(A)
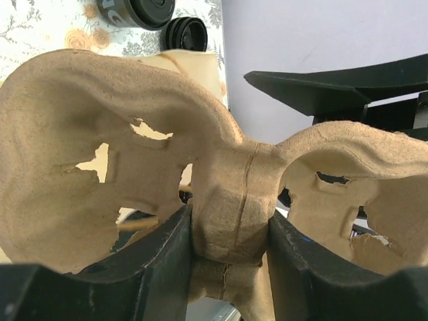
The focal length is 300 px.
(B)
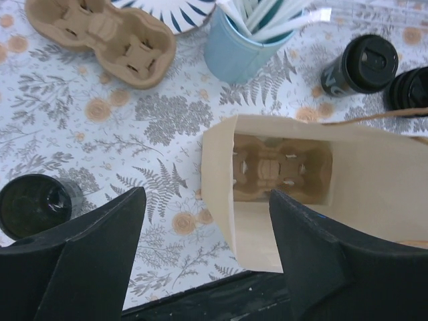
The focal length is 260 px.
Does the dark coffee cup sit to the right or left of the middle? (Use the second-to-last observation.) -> left
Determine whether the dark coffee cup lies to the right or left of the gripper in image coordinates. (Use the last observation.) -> right
